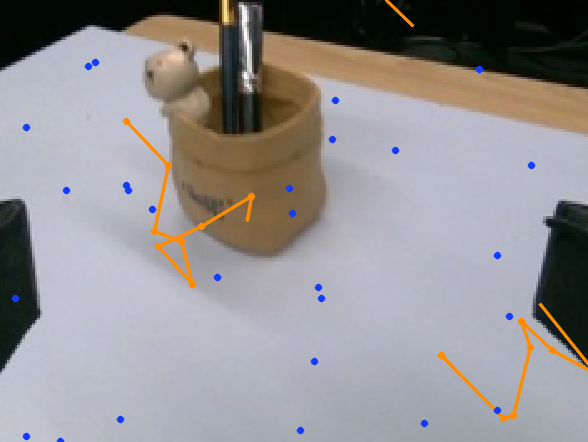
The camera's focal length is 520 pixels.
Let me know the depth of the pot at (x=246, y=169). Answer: 0.232 m or so.
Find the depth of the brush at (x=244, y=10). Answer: 0.232 m from the camera.
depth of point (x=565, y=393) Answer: Roughly 0.213 m from the viewpoint.
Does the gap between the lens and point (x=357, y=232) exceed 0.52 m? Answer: Nope.
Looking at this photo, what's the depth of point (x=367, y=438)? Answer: The camera is 0.202 m from point (x=367, y=438).
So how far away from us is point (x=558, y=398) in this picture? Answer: 0.212 m or so.
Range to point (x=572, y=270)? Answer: Close to 0.087 m.
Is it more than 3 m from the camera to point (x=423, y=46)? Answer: Nope.
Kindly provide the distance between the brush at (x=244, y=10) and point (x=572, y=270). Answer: They're about 0.191 m apart.
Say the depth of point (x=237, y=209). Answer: Looks like 0.250 m.
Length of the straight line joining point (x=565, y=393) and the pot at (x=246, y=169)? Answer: The distance is about 0.156 m.
